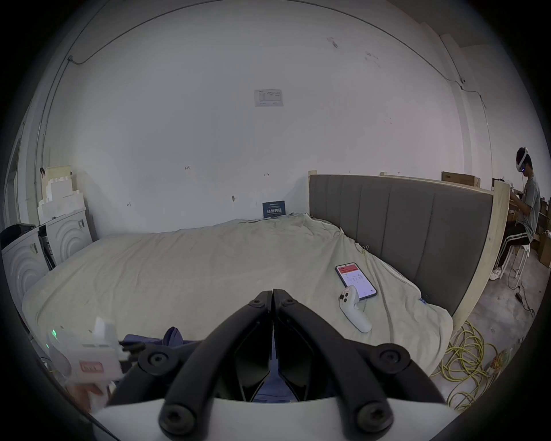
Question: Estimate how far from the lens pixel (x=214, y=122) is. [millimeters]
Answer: About 1038 mm

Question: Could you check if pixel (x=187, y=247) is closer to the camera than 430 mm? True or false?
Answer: False

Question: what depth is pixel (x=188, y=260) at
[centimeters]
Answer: About 64.2 cm

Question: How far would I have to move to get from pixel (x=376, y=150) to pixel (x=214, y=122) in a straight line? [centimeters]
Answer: About 147.6 cm

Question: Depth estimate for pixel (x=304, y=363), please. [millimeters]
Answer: About 60 mm

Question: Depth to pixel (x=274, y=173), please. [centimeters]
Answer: About 122.3 cm

